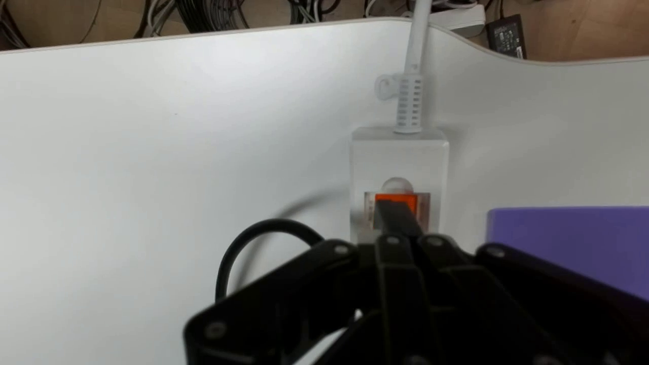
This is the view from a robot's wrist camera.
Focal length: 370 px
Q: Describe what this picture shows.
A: A black gripper reaches over a white table to the glowing orange-red switch of a white power strip, with a purple object to the right and cables beyond the table's edge.
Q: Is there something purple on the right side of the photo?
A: Yes, there is a flat purple object on the right.
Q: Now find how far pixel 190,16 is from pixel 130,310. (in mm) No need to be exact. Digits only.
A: 893
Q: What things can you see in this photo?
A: A black gripper, a white power strip with a lit switch, a purple object, a white table and some cables are in view.
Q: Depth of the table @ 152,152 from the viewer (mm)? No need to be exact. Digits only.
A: 242
